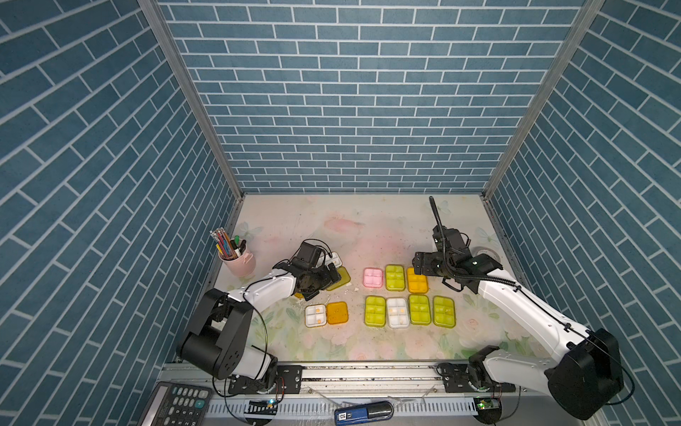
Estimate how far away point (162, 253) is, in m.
0.776
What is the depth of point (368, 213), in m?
1.166
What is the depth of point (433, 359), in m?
0.797
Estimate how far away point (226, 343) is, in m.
0.433
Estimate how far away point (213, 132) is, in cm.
100.5
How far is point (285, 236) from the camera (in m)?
1.089
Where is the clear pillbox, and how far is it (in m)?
(397, 308), 0.880 m
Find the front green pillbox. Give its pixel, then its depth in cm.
(375, 305), 88.2 cm
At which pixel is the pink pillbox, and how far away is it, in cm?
(372, 278), 94.9 cm
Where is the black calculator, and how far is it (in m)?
(167, 397), 0.702 m
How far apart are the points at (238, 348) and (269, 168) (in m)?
0.852
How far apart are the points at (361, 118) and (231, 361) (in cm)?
85.0
